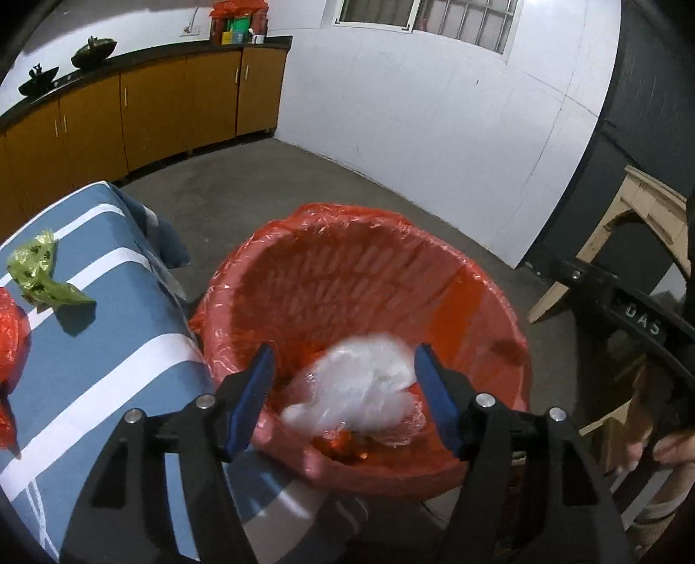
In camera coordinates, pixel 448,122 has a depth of 1.071 meters.
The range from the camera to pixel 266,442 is 0.120 meters.
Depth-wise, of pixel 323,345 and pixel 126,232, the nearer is pixel 126,232.
